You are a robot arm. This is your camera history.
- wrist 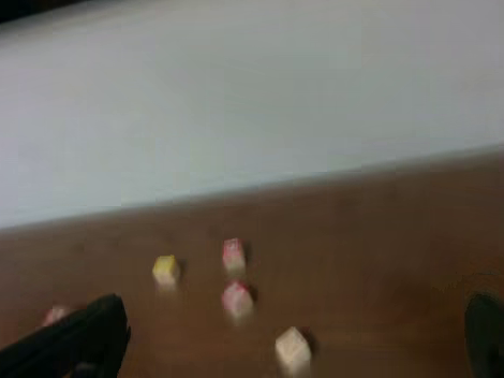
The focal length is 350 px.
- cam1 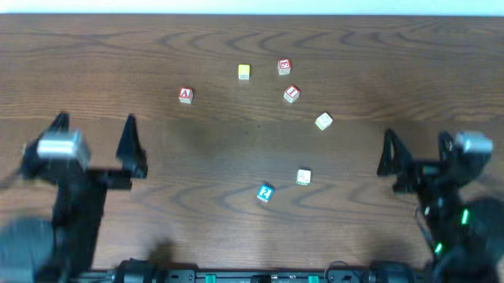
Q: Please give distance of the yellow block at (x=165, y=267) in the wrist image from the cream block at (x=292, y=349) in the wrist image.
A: Approx. 25.5 cm
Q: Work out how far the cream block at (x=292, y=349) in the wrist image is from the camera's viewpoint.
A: Approx. 40.8 cm
